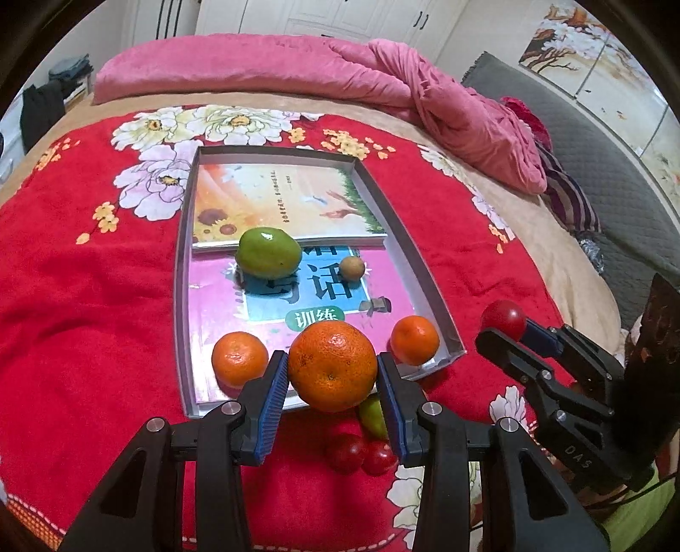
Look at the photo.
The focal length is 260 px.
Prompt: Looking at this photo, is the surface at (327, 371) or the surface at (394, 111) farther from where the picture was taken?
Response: The surface at (394, 111).

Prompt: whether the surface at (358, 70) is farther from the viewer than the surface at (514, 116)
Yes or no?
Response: No.

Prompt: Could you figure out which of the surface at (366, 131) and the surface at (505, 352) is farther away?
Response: The surface at (366, 131).

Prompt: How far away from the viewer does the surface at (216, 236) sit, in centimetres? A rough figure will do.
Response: 21 centimetres.

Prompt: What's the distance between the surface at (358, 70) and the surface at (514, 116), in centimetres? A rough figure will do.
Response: 86 centimetres.

